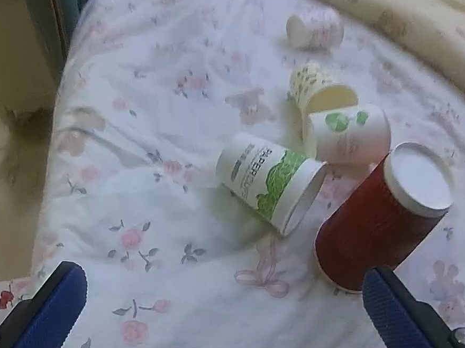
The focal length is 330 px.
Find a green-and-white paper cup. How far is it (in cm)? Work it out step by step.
Location: (273, 178)
Edge pixels: (250, 207), (283, 147)
Size in the image = sqrt((283 - 250)^2 + (207 - 147)^2) = 68 px
Real size ≈ 5.7 cm
Distance = focal length * real size / size in the image = 330 * 5.7 / 68 = 27.7 cm
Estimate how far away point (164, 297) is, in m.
0.240
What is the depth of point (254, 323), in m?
0.237
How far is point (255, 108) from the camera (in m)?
0.378
